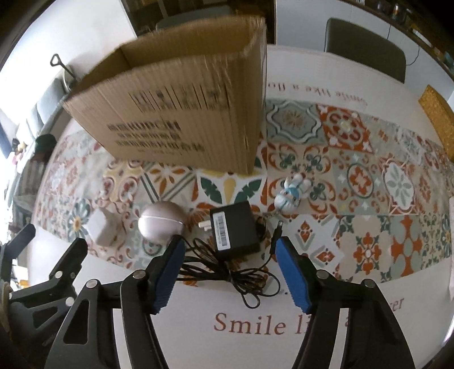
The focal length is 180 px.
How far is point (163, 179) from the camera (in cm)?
23.1
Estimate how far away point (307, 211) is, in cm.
19.1
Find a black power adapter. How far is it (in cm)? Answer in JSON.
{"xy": [235, 230], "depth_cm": 16.0}
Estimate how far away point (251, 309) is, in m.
0.16
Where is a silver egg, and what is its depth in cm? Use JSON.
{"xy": [162, 224], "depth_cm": 17.9}
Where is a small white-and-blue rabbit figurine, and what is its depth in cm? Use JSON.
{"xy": [291, 196], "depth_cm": 17.4}
